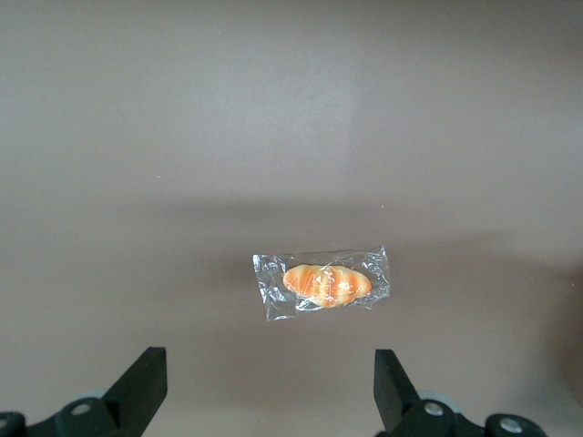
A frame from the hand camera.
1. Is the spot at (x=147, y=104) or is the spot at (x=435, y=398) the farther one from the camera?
the spot at (x=435, y=398)
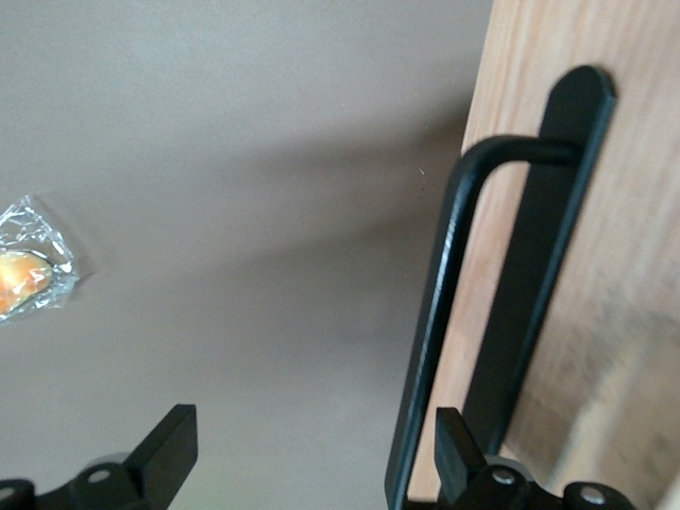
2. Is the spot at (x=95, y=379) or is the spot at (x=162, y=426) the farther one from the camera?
the spot at (x=95, y=379)
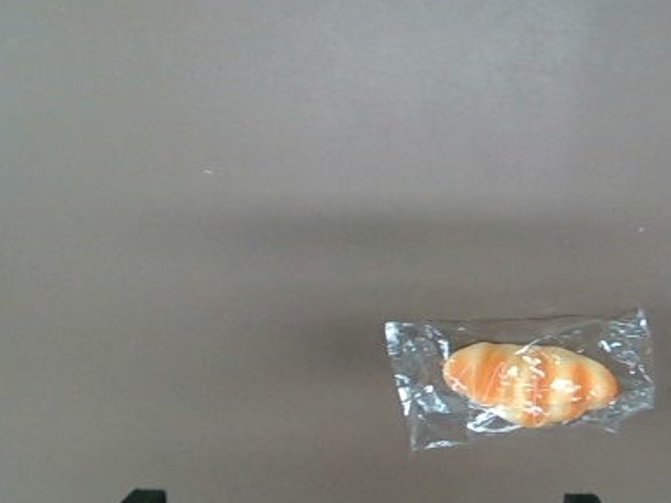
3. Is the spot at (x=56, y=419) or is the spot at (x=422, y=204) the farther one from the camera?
the spot at (x=56, y=419)
